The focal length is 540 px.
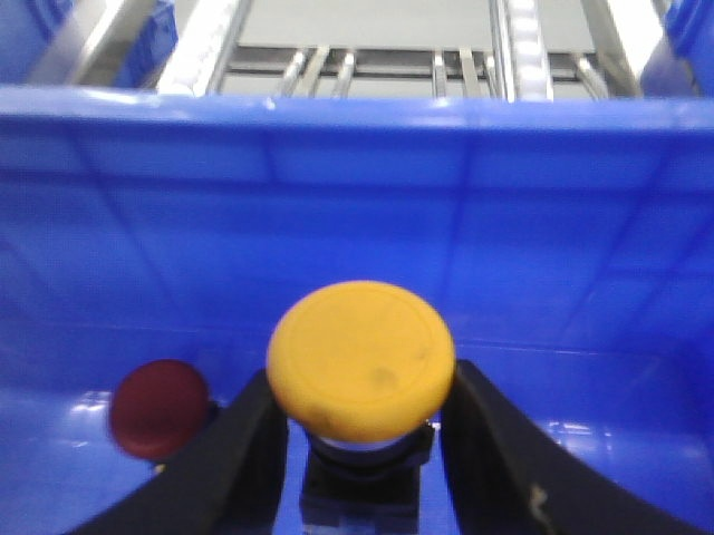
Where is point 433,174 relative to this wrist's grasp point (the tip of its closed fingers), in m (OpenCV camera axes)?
(0.025, -0.061, 0.078)

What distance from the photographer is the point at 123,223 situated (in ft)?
0.761

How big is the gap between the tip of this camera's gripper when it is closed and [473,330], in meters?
0.175

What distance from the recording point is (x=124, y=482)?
0.266 m

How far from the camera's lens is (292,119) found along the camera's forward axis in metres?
0.183

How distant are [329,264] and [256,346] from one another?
0.280 ft

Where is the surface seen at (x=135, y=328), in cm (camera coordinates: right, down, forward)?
(-12.7, 4.1, 31.0)

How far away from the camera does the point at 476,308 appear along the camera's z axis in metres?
0.264

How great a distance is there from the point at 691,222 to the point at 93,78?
1.442 ft

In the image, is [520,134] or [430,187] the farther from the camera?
[430,187]

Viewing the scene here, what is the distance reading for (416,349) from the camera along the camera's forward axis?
0.104m

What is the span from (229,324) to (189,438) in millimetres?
97

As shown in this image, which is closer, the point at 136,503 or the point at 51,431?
the point at 136,503

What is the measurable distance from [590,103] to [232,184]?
0.129 m

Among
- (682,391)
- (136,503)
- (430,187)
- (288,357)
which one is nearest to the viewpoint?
(136,503)

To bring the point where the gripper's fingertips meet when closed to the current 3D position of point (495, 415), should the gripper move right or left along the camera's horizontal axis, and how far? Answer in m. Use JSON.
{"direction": "right", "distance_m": 0.021}

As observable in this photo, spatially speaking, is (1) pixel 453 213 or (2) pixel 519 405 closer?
(1) pixel 453 213

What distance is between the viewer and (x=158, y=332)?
0.309m

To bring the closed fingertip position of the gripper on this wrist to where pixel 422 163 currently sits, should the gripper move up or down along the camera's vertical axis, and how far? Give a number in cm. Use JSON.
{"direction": "up", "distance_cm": 6.4}

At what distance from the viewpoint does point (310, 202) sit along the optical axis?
21.2cm

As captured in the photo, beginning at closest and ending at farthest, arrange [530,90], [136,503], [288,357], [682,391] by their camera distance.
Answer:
[136,503] < [288,357] < [682,391] < [530,90]

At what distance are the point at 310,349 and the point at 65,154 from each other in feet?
0.491

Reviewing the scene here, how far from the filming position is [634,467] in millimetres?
260

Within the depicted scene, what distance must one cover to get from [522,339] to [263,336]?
0.139 metres

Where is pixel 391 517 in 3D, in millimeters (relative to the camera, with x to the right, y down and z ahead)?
(6, 55, 115)

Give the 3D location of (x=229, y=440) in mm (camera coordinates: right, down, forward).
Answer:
(-20, 28, 84)

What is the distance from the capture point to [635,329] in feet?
0.879
